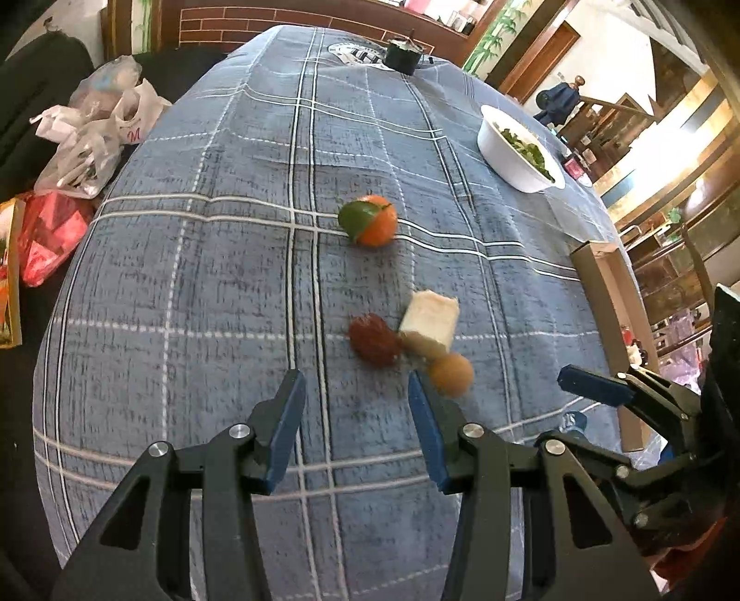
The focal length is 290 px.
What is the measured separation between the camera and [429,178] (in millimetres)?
246

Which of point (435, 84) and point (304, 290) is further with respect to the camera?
point (435, 84)

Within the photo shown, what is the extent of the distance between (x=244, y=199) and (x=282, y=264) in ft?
0.174

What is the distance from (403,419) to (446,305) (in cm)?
7.0

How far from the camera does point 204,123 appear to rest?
0.178 meters

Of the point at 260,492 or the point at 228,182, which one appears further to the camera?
the point at 228,182

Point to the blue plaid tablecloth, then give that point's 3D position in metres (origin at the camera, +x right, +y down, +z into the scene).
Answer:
(184, 287), at (-0.093, -0.009, 0.135)

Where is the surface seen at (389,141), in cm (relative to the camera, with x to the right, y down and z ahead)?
(3.4, -16.1, 25.0)

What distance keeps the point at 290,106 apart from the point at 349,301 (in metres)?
0.207

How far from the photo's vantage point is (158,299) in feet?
0.417

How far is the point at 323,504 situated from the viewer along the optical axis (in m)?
0.119

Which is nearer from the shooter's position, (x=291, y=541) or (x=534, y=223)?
(x=291, y=541)

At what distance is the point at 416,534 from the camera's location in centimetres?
12.4

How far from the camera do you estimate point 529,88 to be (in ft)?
9.570

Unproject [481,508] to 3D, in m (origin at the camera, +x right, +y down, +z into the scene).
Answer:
(0.028, 0.046, 0.047)

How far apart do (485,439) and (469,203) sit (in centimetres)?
23.6

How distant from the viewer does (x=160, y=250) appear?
13.5 cm

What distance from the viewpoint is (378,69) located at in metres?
0.325
